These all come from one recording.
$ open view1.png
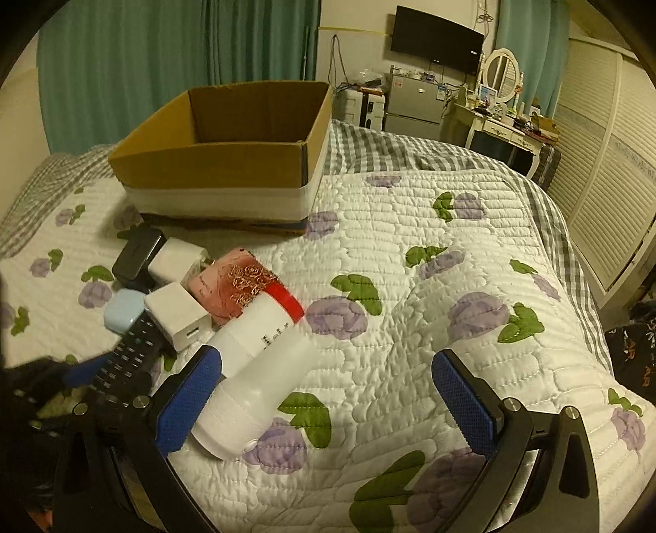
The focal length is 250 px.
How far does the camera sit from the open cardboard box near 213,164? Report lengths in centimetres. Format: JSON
{"estimate_cm": 17.7}
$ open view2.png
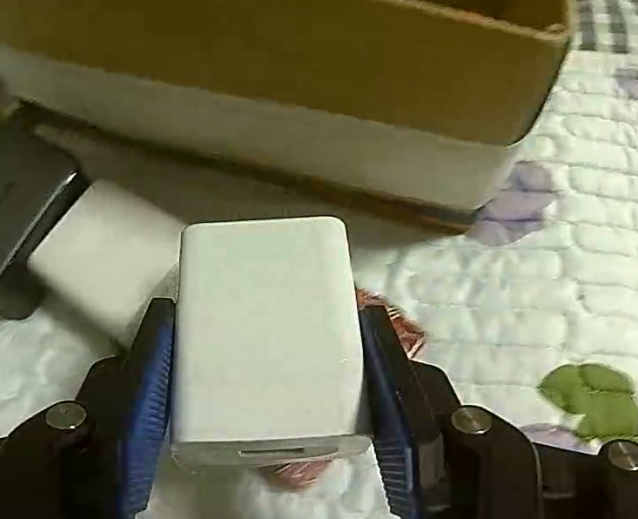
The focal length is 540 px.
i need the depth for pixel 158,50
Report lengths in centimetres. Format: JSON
{"estimate_cm": 14.6}
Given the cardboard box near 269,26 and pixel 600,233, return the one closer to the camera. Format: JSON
{"estimate": "cardboard box near 269,26"}
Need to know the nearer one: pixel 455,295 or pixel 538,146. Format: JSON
{"estimate": "pixel 455,295"}
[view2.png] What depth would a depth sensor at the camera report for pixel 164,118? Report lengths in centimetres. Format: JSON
{"estimate_cm": 17.8}
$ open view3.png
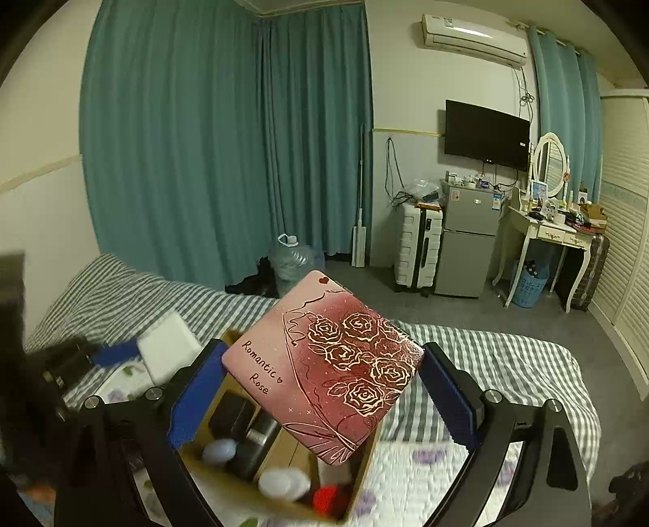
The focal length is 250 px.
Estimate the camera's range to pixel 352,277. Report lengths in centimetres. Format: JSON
{"estimate_cm": 203.6}
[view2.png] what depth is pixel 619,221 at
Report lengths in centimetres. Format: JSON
{"estimate_cm": 19.8}
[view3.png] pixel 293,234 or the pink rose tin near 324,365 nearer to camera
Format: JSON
{"estimate": "pink rose tin near 324,365"}
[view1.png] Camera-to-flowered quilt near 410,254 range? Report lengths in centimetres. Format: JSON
{"estimate_cm": 24.8}
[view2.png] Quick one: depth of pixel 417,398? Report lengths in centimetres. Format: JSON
{"estimate_cm": 8.8}
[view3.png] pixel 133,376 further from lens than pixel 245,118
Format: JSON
{"estimate": false}
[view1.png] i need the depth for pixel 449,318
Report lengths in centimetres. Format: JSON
{"estimate_cm": 15.4}
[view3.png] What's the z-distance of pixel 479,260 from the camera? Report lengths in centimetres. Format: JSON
{"estimate_cm": 150.2}
